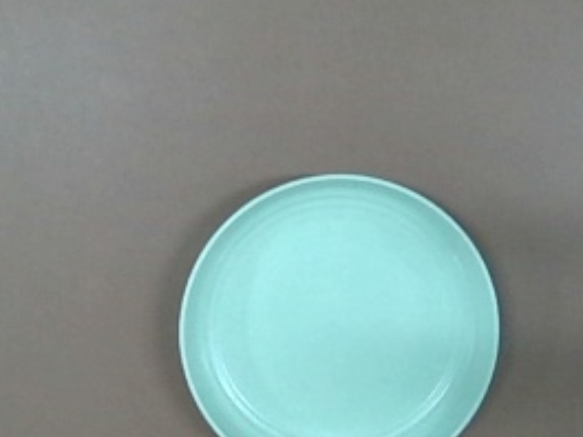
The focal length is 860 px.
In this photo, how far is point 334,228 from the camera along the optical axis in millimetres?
550

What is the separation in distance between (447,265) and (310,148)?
114 mm

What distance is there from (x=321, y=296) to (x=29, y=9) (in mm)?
260

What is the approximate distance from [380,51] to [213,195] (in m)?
0.140

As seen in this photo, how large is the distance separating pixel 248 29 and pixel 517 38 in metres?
0.170

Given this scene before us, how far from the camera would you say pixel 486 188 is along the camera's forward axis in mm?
555

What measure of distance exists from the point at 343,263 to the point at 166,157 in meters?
0.132

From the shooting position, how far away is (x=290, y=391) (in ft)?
1.826

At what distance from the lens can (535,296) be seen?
0.562m

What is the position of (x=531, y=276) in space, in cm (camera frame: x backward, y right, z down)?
(-56.1, 15.5, 3.8)

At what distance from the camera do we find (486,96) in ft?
1.804

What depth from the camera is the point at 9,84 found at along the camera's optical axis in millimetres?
540

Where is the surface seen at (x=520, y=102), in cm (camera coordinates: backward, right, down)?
(-55.1, 14.4, -7.3)

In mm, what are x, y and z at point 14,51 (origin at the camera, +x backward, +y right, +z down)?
(-538, -176, -106)

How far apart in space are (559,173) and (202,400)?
0.888 feet

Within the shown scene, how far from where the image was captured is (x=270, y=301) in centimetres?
55.3

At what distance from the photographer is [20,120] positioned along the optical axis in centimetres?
54.2

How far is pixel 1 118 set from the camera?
0.541 meters
